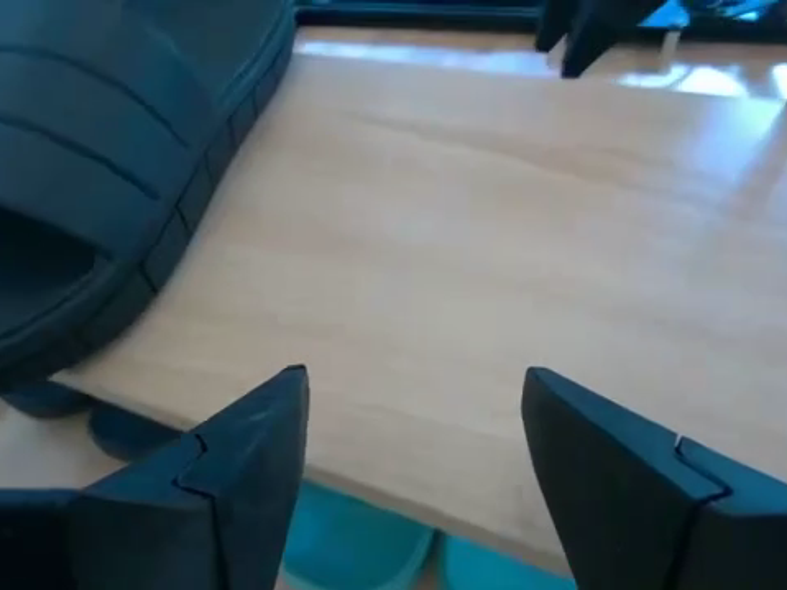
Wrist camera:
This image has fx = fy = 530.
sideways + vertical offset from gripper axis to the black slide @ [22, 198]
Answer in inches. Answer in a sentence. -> Aligning the claw with the black slide @ [22, 198] in the gripper's frame takes 4.0in to the left and 1.3in up.
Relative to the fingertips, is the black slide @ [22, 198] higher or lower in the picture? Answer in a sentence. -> The black slide @ [22, 198] is higher in the picture.
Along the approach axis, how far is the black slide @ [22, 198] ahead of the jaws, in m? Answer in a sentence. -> The along-axis distance from the fingertips to the black slide @ [22, 198] works out to 0.041m.
